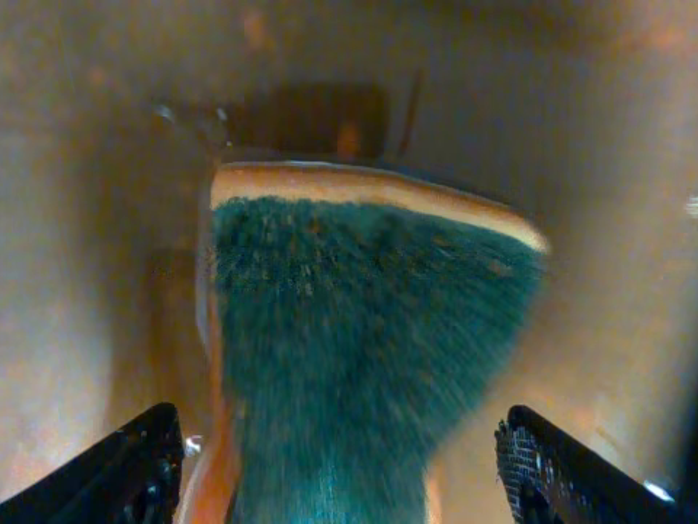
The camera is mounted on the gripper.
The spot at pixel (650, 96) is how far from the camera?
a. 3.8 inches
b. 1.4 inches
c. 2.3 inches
a. 3.8 inches
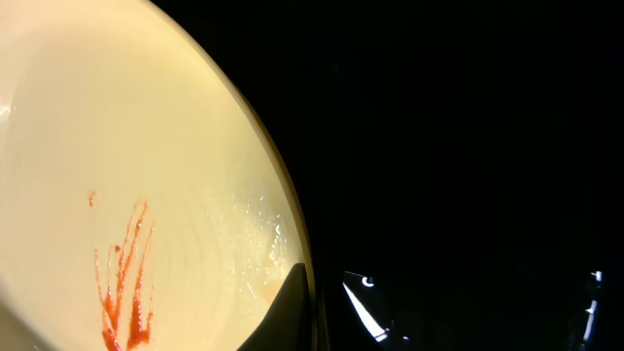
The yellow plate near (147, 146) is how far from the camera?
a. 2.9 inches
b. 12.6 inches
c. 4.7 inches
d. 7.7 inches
c. 4.7 inches
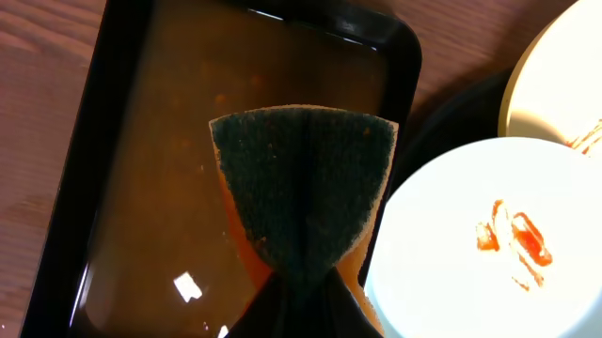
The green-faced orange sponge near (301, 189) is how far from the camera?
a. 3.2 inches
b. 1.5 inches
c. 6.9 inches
a. 3.2 inches
